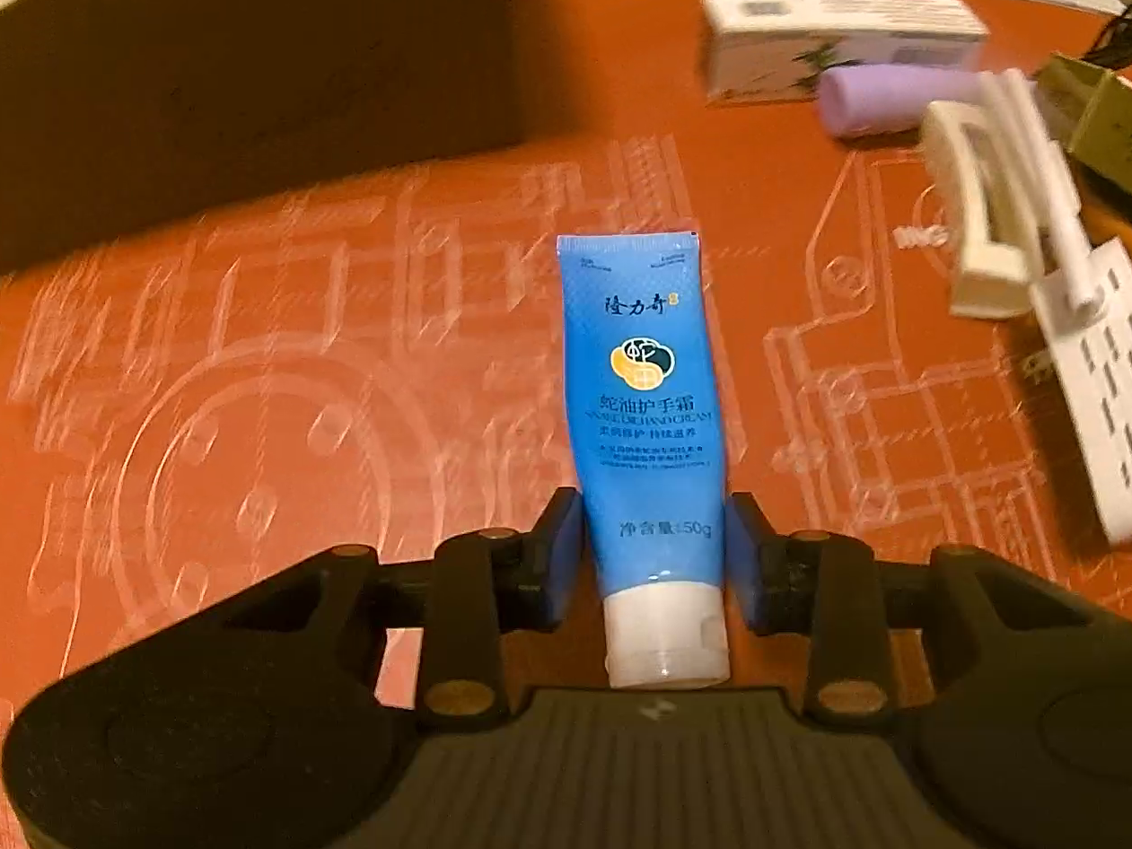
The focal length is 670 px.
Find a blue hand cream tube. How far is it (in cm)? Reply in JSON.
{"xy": [644, 418], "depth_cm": 16.3}
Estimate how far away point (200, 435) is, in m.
0.175
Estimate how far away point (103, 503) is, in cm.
15.8
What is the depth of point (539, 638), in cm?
15.7
